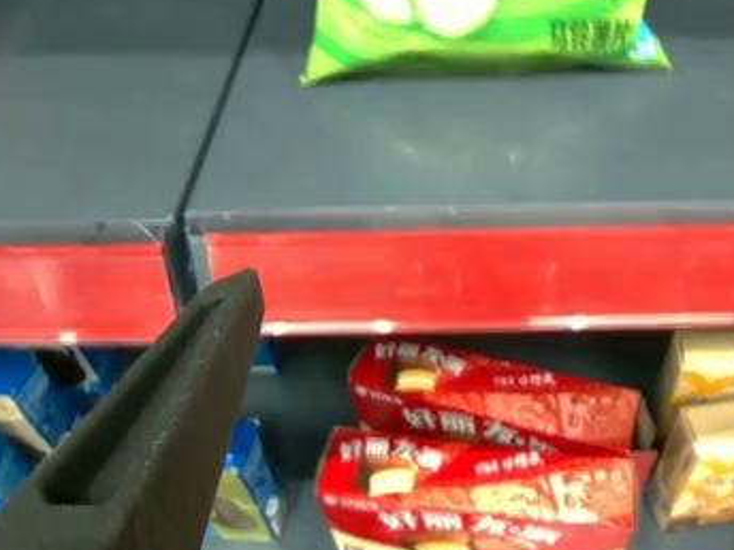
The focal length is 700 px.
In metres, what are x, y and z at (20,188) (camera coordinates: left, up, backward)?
(0.136, 0.034, -0.305)

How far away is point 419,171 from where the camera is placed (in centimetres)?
29.3

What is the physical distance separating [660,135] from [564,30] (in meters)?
0.06

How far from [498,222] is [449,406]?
0.31m

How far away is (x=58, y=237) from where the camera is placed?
28.9 centimetres

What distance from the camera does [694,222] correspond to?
27.0cm

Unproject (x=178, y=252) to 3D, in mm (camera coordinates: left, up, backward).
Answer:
(71, 8, -285)

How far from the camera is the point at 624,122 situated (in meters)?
0.31

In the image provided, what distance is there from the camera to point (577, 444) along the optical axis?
0.51 m

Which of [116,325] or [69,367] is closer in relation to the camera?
[116,325]

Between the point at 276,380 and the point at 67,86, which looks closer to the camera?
the point at 67,86

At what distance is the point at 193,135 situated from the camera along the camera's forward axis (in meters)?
0.33

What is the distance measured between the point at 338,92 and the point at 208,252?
10.9 centimetres

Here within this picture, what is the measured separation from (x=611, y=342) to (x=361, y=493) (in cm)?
28.9

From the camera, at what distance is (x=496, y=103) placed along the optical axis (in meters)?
0.33

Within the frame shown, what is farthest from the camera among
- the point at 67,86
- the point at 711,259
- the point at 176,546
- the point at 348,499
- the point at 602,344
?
the point at 602,344

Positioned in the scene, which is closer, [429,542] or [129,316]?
[129,316]

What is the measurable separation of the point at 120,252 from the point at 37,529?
0.22 meters

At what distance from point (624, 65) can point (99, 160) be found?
242mm

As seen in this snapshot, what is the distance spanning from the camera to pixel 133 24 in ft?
1.33

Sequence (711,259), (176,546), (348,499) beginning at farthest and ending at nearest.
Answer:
(348,499) > (711,259) > (176,546)

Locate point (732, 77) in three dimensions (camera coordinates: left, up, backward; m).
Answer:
(-0.183, 0.100, -0.329)

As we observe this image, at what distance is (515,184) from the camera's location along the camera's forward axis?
0.28 m
